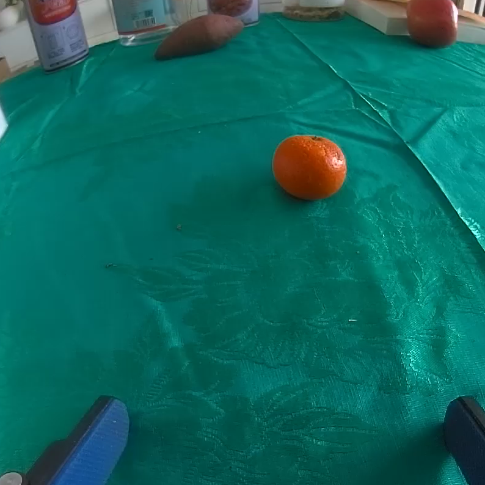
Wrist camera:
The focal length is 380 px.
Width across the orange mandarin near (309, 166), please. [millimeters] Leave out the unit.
33
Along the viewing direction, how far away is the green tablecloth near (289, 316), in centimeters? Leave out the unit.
13.5
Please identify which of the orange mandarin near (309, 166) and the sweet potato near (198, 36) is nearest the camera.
orange mandarin
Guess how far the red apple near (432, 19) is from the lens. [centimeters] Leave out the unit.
29.6
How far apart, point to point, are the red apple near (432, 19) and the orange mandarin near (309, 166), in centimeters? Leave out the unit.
30.8
